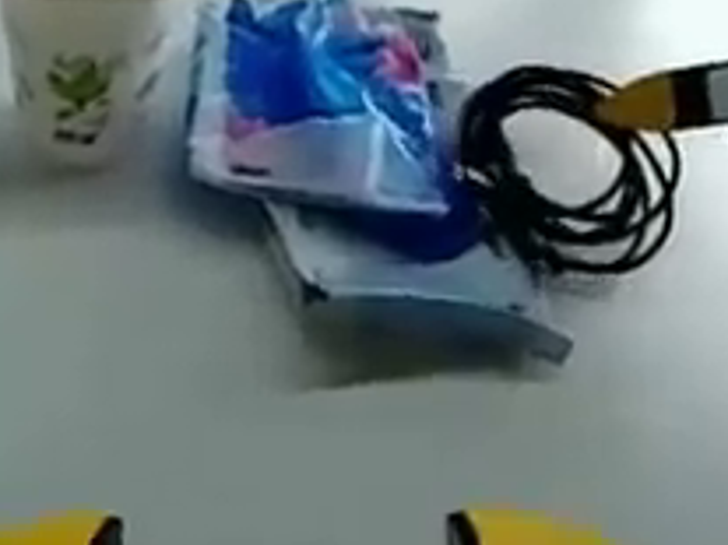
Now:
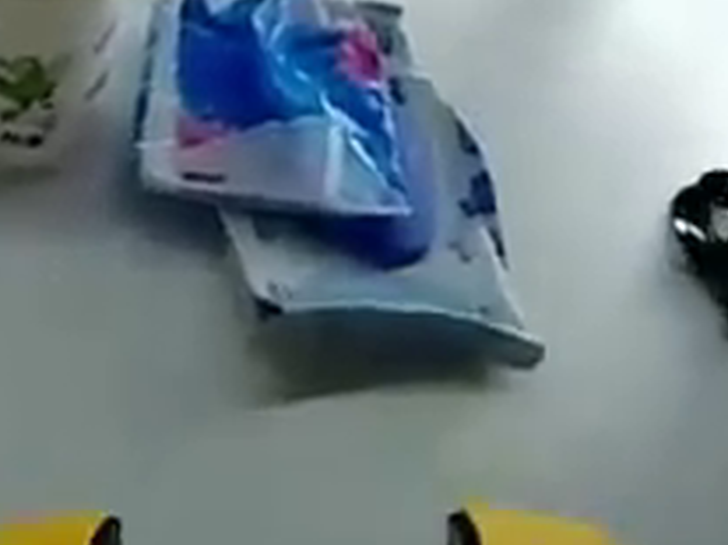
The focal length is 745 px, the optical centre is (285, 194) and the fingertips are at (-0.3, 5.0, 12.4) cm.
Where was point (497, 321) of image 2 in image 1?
[529, 314]
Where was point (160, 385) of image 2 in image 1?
[199, 373]
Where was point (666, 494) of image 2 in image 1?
[687, 481]
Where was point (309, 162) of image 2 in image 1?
[352, 158]
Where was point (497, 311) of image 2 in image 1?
[529, 305]
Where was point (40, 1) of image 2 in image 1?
[95, 4]
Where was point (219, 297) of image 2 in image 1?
[263, 285]
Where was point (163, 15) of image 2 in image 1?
[210, 20]
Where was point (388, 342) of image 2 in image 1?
[425, 332]
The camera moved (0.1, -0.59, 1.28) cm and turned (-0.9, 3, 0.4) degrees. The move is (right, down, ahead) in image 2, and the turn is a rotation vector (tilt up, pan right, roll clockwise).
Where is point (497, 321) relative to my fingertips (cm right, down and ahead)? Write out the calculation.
Match in image 1: (529, 314)
Lens distortion: small
Without the rotation = (529, 314) rotated by (0.9, -3, -0.4) degrees = (487, 299)
Disparity in y = 299 - 321 = -22 px
Pixels from centre = 299 - 194 = 105 px
Depth = (focal length * move down - pixels from centre * move ahead) / disparity = (745 * (-0.59) - 105 * 1.28) / (-22) = (-439.55 - 134.4) / (-22) = -573.95 / (-22) = 26.1 cm
Right of the camera ~ 7.7 cm
Down from the camera ~ 4.6 cm
From the fingertips = (right, down, depth) - fingertips = (7.7, 4.6, 26.1) - (-0.3, 5.0, 12.4) = (8.0, -0.4, 13.7) cm
If I closed now, would that point be between the fingertips? no
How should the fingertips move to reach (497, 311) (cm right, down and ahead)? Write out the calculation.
Match in image 1: (529, 305)
Lens distortion: small
Without the rotation = (529, 305) rotated by (0.9, -3, -0.4) degrees = (487, 290)
Disparity in y = 290 - 311 = -21 px
Pixels from centre = 290 - 194 = 96 px
Depth = (focal length * move down - pixels from centre * move ahead) / disparity = (745 * (-0.59) - 96 * 1.28) / (-21) = (-439.55 - 122.88) / (-21) = -562.43 / (-21) = 26.8 cm
Right of the camera ~ 7.9 cm
Down from the camera ~ 4.3 cm
From the fingertips = (right, down, depth) - fingertips = (7.9, 4.3, 26.8) - (-0.3, 5.0, 12.4) = (8.2, -0.7, 14.4) cm
If I closed now, would that point be between the fingertips? no
